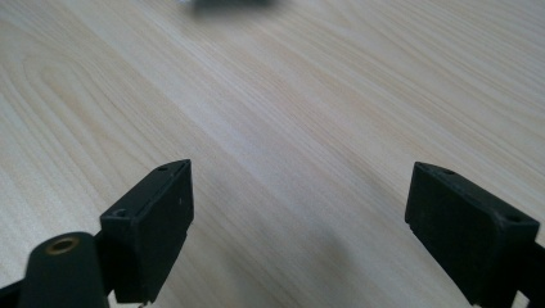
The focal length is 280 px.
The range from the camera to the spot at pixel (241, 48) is 7.0 inches.
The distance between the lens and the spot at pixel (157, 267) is 2.8 inches.
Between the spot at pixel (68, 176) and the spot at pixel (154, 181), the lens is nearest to the spot at pixel (154, 181).
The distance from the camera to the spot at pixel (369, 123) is 6.4 inches.
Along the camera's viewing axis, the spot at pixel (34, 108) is 5.6 inches out.
